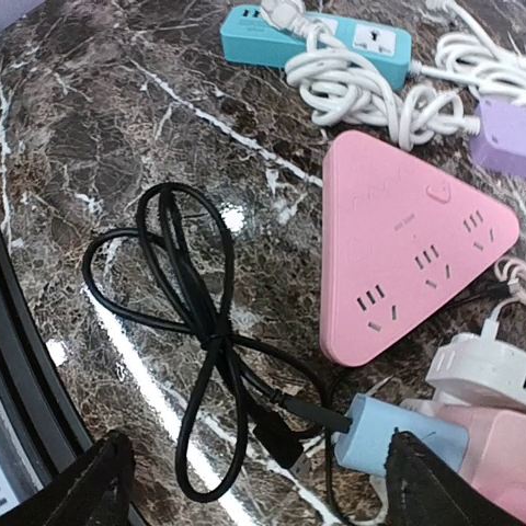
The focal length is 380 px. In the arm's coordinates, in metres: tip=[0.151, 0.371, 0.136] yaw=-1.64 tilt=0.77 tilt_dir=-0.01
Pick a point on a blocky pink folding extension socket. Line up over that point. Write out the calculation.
Blocky pink folding extension socket: at (412, 235)
Going straight down, the gripper lands at: (274, 417)
Gap right in the picture ~ 0.081 m
Gap up in the picture ~ 0.099 m
Picture right, in the arm's axes = (cos(yaw), sin(yaw)) = (cos(-1.64), sin(-1.64)) = (-0.069, -0.998)
Picture up, in the arm's axes = (-sin(yaw), cos(yaw)) = (0.998, -0.069)
Move = gap right * picture right + gap up * picture up = 0.081 * (-0.069, -0.998) + 0.099 * (0.998, -0.069) = (0.093, -0.088) m
New position = tip + move = (0.151, 0.371) + (0.093, -0.088) = (0.244, 0.283) m
Distance to move = sqrt(0.093**2 + (-0.088)**2) = 0.128 m
Lined up before moving (within 0.02 m)? 0.128 >= 0.02, so no
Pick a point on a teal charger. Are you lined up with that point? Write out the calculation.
Teal charger: at (251, 41)
Going straight down, the gripper lands at: (274, 417)
Gap right in the picture ~ -0.012 m
Gap up in the picture ~ 0.277 m
Picture right, in the arm's axes = (cos(yaw), sin(yaw)) = (cos(-1.64), sin(-1.64)) = (-0.069, -0.998)
Picture up, in the arm's axes = (-sin(yaw), cos(yaw)) = (0.998, -0.069)
Move = gap right * picture right + gap up * picture up = -0.012 * (-0.069, -0.998) + 0.277 * (0.998, -0.069) = (0.277, -0.007) m
New position = tip + move = (0.151, 0.371) + (0.277, -0.007) = (0.428, 0.364) m
Distance to move = sqrt(0.277**2 + (-0.007)**2) = 0.277 m
Lined up (within 0.02 m)? 0.277 >= 0.02, so no
